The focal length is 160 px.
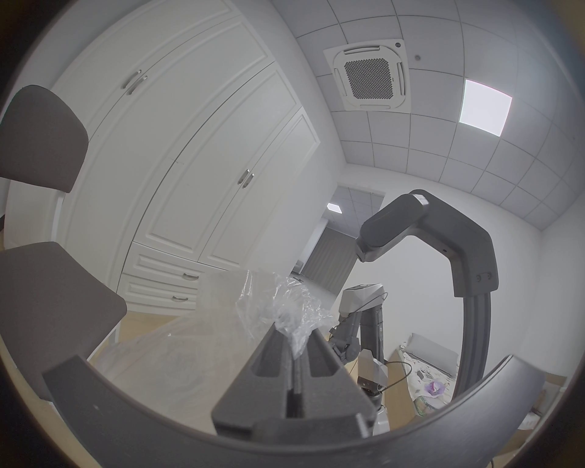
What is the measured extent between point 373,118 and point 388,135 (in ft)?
1.14

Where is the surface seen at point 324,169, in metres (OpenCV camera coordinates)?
(0.534, -1.084, 2.469)

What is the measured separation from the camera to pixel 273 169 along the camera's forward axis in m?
1.08

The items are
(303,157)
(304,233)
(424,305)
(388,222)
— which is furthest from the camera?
(304,233)

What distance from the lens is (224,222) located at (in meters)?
0.94

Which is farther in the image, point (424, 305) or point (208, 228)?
point (424, 305)

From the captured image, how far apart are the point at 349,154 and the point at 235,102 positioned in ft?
8.67

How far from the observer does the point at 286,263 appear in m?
2.62

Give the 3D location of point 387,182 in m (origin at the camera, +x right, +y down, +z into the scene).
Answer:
(1.668, -0.906, 2.426)

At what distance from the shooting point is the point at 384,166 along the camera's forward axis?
2.50 meters

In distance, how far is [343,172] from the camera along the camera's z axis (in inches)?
116.57

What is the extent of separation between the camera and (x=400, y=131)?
167.0 cm

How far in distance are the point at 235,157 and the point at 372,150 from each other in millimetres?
2469

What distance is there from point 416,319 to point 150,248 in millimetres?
2751

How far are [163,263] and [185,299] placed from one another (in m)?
0.33

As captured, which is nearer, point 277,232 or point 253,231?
point 253,231

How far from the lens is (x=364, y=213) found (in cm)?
455.5

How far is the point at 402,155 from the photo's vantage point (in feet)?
6.58

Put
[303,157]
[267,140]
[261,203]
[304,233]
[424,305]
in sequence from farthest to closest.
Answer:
[304,233], [424,305], [303,157], [261,203], [267,140]

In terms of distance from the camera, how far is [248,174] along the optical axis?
0.94m

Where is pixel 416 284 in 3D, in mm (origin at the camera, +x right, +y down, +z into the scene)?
(1679, 679, 1743)

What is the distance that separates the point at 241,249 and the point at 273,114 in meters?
0.96
